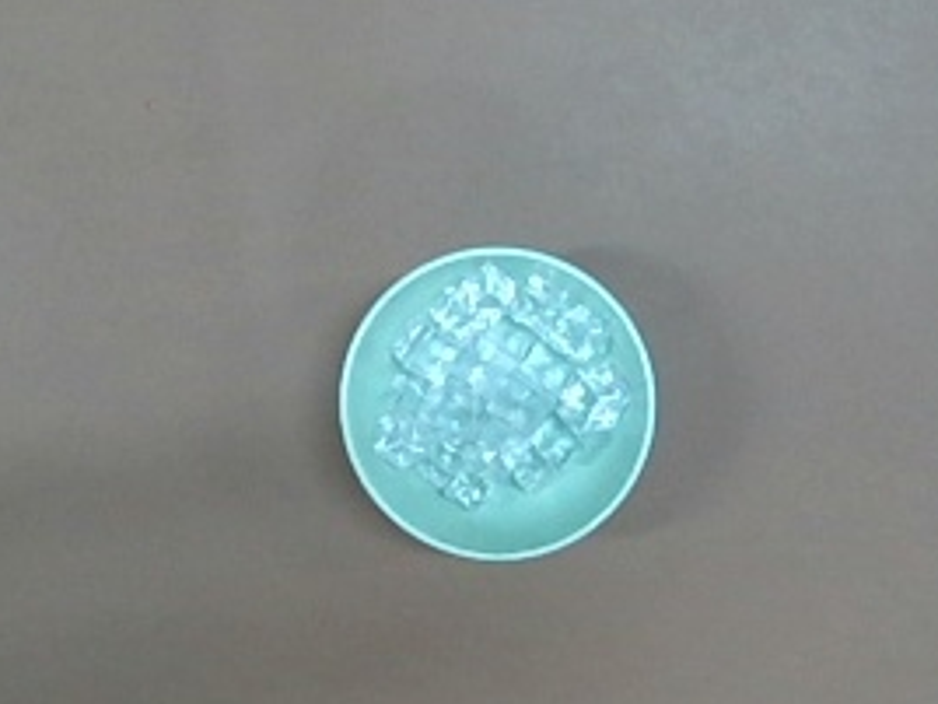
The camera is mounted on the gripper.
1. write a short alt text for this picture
a pale teal bowl holding a clump of clear, shiny, bumpy material on a plain grey-brown surface.
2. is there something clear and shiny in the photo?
yes, there is
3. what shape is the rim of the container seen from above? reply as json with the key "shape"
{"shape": "circle"}
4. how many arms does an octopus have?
eight arms
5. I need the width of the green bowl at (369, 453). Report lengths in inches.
5.4
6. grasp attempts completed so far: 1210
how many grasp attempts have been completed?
1210 grasp attempts
